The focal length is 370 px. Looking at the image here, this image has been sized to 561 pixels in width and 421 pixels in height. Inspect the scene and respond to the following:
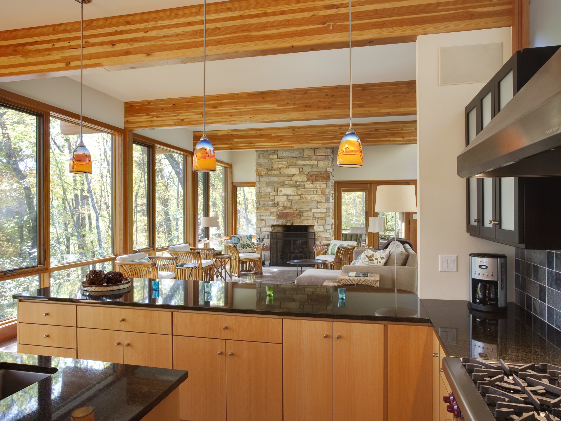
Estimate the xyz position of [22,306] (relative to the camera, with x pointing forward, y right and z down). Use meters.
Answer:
(2.74, -1.93, 0.72)

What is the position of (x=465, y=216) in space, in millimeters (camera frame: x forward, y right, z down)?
(2533, 1277, 43)

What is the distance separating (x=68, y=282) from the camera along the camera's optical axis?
340cm

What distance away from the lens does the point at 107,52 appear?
3.21 metres

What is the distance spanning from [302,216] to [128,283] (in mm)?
6587

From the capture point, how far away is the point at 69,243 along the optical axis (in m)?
5.11

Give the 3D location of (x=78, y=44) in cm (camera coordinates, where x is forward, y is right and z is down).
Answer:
(329, -181, -149)

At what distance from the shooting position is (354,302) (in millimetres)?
2411

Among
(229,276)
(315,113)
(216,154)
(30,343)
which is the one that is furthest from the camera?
(216,154)

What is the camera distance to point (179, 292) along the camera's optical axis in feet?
9.10

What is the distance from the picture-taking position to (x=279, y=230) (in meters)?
9.36

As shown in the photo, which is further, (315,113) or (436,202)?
(315,113)

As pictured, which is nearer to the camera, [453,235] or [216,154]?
[453,235]

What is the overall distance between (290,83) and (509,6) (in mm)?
3127

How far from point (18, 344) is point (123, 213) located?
3448 millimetres

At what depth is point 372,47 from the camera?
3.93 meters

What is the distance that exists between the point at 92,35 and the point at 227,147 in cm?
513

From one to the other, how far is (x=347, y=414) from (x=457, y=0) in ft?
9.23

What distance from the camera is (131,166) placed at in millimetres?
6187

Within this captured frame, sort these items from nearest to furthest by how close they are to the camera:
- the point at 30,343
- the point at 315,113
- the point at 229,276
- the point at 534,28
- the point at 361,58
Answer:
the point at 534,28 < the point at 30,343 < the point at 361,58 < the point at 315,113 < the point at 229,276

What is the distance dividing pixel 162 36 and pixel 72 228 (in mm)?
3311

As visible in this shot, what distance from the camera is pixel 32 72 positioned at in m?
3.47

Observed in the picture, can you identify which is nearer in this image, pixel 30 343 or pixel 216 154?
pixel 30 343
